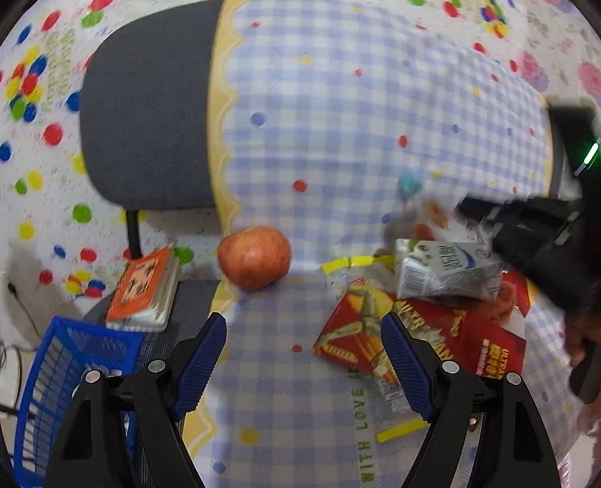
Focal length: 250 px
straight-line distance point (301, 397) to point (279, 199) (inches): 8.0
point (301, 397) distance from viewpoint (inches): 6.7
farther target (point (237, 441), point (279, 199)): point (279, 199)
